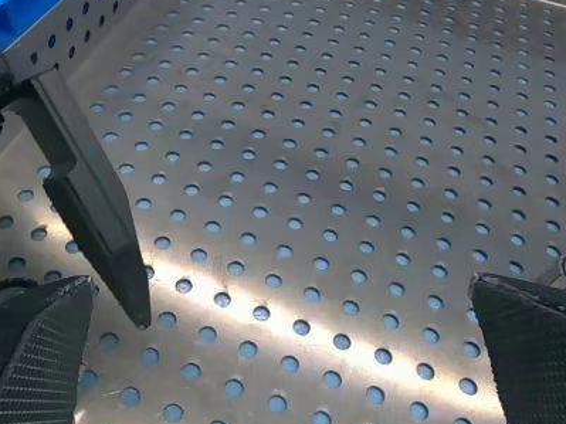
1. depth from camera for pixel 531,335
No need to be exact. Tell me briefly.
Close to 0.09 meters.
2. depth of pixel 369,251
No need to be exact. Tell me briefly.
Maybe 0.26 meters.
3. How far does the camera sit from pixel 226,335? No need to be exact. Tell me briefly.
Depth: 0.21 meters.
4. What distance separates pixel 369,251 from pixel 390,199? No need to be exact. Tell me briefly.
Close to 0.04 meters.
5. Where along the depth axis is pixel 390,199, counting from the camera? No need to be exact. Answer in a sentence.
I'd estimate 0.28 meters.
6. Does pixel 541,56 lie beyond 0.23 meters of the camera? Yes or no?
Yes
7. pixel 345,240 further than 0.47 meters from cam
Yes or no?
No
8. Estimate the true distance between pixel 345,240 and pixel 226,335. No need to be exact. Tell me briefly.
About 0.07 meters.
